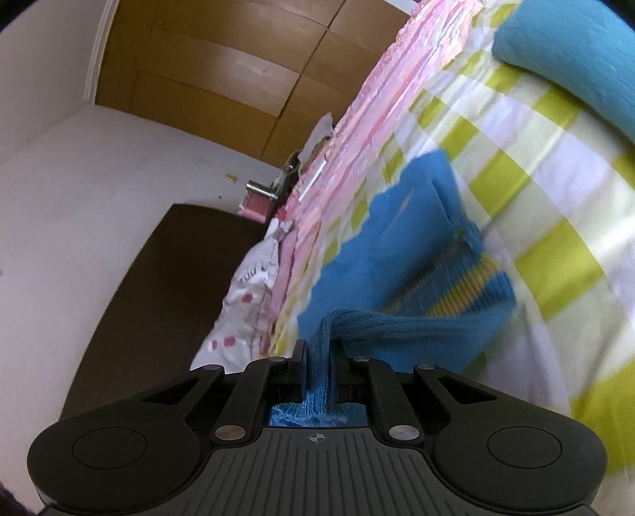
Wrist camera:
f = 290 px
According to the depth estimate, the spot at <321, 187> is 101.6 centimetres from the camera.
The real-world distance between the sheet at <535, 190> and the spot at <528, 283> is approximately 8.0 centimetres.
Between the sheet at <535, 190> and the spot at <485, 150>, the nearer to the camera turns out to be the sheet at <535, 190>.
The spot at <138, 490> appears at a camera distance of 3.4 centimetres.
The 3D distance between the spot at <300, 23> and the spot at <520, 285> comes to 229.5 centimetres.
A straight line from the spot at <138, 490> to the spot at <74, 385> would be 123.5 centimetres long.
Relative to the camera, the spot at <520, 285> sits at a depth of 18.1 centimetres.
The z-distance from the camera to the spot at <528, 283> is 17.5 centimetres.
